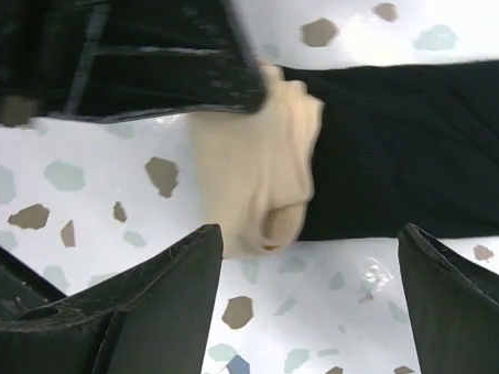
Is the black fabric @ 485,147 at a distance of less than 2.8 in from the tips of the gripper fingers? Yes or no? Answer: No.
